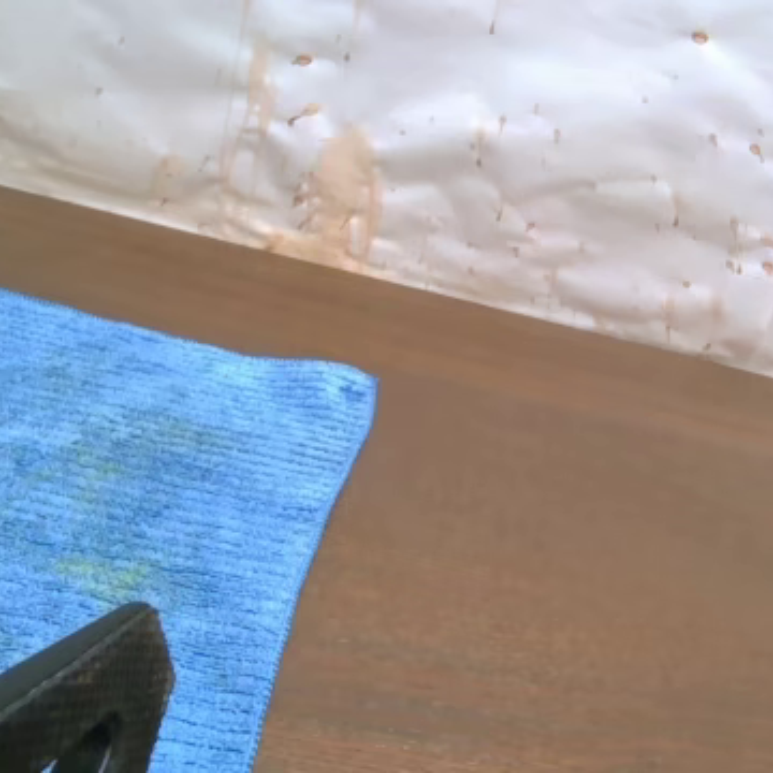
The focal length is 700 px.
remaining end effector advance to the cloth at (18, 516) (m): 0.159
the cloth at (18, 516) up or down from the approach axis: down
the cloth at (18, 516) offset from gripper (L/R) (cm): 20.9 to the left
